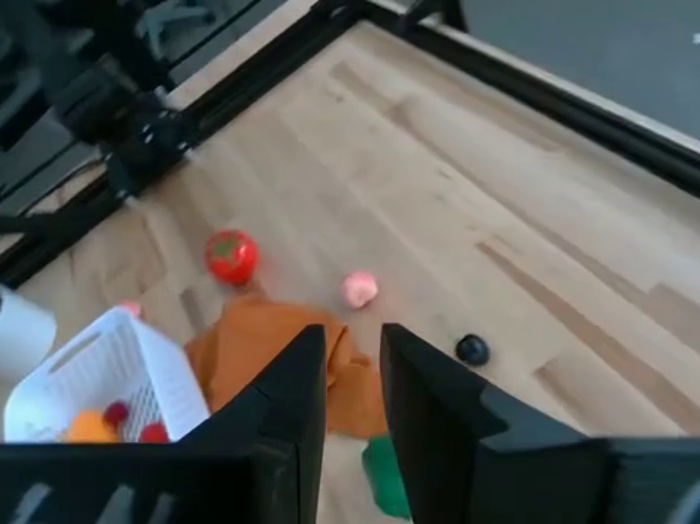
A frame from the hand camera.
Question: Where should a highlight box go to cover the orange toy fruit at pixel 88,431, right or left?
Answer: Left

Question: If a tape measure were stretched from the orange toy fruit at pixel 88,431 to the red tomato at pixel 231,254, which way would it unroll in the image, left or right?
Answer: Right

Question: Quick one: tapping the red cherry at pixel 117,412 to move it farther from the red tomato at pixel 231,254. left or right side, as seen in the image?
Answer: Right

